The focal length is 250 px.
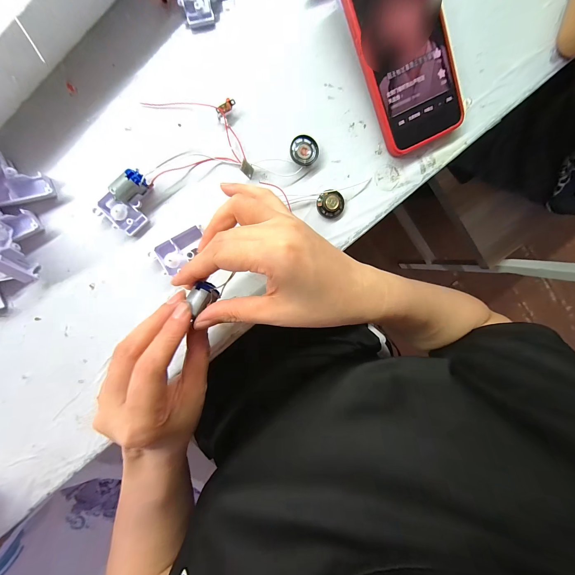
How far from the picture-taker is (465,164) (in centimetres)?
55.9

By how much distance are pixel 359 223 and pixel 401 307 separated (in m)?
0.09

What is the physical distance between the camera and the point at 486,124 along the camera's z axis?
0.819 feet

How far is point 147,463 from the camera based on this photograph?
21.0cm

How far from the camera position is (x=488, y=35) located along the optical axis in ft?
0.80

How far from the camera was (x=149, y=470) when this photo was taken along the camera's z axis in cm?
21.3

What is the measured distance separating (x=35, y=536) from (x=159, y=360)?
0.78 metres

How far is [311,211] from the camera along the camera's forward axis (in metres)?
0.24

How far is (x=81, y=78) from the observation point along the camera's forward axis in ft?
0.70

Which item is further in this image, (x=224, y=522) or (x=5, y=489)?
(x=5, y=489)

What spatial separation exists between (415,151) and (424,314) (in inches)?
6.25

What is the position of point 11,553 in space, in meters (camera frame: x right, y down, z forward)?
(-0.515, 0.495, 0.469)

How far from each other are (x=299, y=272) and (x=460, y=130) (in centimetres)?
23.8

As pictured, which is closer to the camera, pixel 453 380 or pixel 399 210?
pixel 453 380

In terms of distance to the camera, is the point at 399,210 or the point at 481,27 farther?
the point at 399,210

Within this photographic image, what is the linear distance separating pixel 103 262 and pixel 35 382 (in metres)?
0.13

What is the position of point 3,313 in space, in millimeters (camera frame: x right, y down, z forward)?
(-250, 23, 222)

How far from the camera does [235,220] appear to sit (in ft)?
0.58

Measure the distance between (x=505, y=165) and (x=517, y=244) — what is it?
194 millimetres

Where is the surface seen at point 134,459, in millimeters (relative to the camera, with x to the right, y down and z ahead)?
(-125, 141, 206)

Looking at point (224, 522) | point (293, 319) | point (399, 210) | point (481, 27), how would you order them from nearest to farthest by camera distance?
1. point (293, 319)
2. point (224, 522)
3. point (481, 27)
4. point (399, 210)

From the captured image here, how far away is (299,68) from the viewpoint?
0.754ft

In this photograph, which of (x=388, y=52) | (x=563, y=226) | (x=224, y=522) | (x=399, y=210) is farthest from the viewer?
(x=563, y=226)
